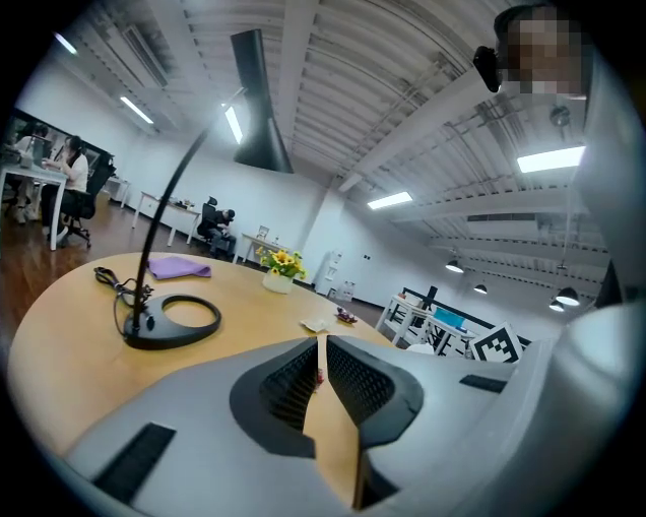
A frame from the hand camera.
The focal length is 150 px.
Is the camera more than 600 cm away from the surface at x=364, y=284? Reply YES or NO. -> NO
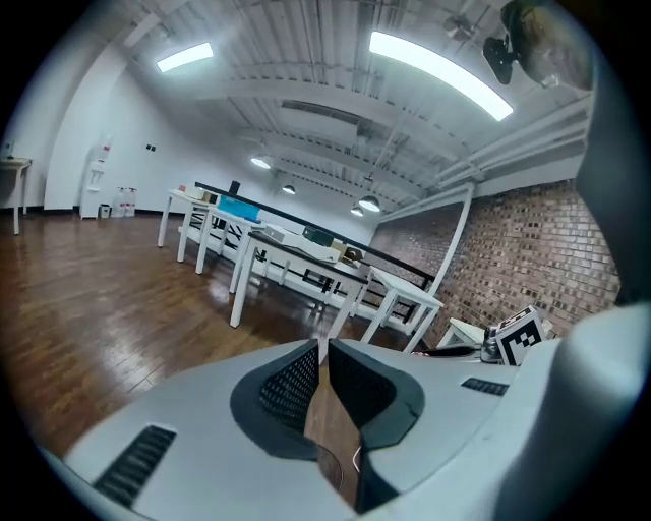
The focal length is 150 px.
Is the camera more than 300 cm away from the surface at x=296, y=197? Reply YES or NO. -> YES
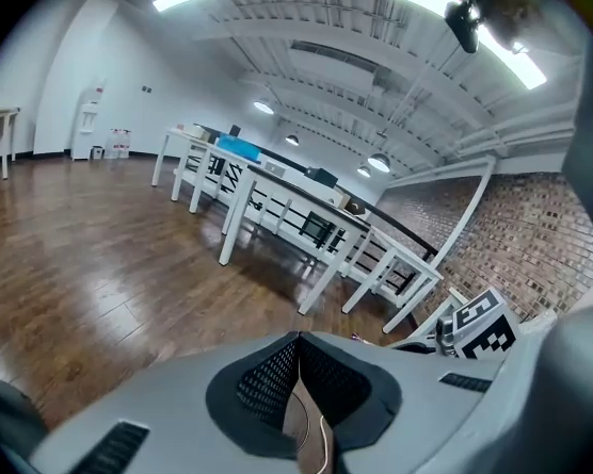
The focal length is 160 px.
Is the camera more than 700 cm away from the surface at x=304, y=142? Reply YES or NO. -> NO
